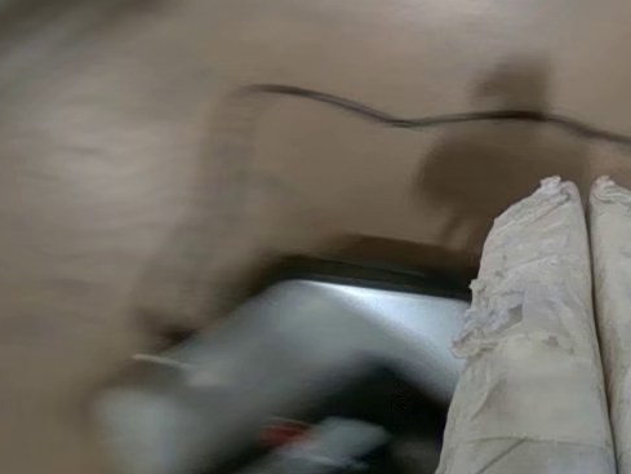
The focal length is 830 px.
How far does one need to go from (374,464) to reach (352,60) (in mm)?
437

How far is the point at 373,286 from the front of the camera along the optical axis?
776 mm

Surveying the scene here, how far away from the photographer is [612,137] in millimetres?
920

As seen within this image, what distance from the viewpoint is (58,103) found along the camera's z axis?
1.02 m

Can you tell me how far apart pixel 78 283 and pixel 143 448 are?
301mm

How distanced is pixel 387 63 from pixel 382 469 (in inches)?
17.23

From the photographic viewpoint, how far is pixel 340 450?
2.714 ft

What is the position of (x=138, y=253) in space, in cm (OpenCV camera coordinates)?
(-20.1, 2.1, 106.5)

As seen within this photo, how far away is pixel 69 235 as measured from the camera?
107.3 centimetres

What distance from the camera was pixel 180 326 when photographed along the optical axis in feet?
3.56

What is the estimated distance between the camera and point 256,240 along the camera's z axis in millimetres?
1033

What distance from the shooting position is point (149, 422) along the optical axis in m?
0.84

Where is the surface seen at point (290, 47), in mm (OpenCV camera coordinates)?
(-22, -209, 953)

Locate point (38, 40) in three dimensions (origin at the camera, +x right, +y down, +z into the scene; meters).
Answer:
(-0.292, -0.213, 1.005)

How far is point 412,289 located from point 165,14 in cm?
42.6

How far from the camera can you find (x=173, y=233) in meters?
1.05

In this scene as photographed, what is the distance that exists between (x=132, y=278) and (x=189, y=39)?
0.976 ft

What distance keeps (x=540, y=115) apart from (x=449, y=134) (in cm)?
10.6
